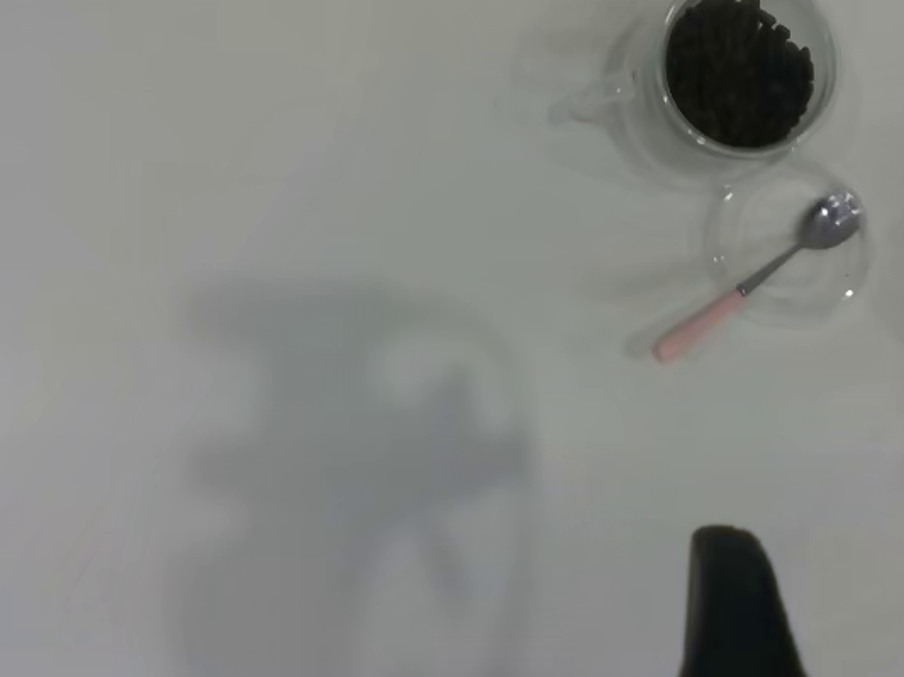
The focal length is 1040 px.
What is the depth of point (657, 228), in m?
0.56
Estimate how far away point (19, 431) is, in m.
0.52
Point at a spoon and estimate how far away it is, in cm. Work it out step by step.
Pixel: (831, 223)
Opposite edges: (655, 353), (858, 200)
Apparent span = √((858 - 655)² + (353 - 200)²) = 254 px
Physical span ≈ 14.1 cm
Distance from the camera = focal length × physical span / apparent span = 1040 × 14.1 / 254 = 57.7 cm
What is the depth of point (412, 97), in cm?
54.1
